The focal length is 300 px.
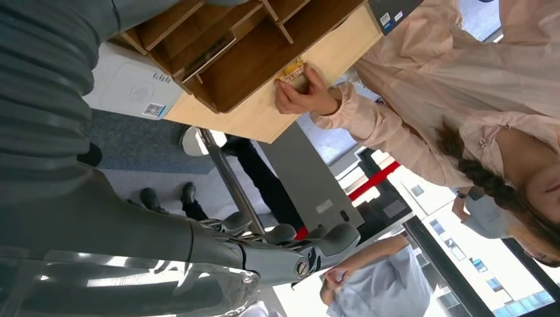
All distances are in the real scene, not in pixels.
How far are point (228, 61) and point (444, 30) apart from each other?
83.8cm

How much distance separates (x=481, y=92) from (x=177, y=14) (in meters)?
0.916

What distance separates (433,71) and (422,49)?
0.077 meters

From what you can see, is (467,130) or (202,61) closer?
(202,61)

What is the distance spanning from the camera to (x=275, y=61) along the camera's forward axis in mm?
339

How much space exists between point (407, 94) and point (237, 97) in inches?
30.62

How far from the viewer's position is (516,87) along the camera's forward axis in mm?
827

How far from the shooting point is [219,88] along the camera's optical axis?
1.169ft

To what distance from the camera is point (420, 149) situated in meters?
0.968

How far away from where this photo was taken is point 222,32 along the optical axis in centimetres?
29.9

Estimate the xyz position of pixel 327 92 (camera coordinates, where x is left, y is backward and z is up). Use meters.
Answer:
(-0.110, -0.704, 0.158)

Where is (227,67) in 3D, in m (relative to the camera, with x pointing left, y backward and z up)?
(0.065, -0.358, 0.111)

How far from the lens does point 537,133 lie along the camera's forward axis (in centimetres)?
81.5

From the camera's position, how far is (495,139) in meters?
0.875

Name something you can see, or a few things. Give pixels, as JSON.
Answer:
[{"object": "white flat card reader", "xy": [128, 86]}, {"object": "tray", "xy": [225, 59]}]

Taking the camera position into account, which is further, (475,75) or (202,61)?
(475,75)

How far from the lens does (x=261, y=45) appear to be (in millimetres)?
348

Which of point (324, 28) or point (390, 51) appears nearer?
point (324, 28)
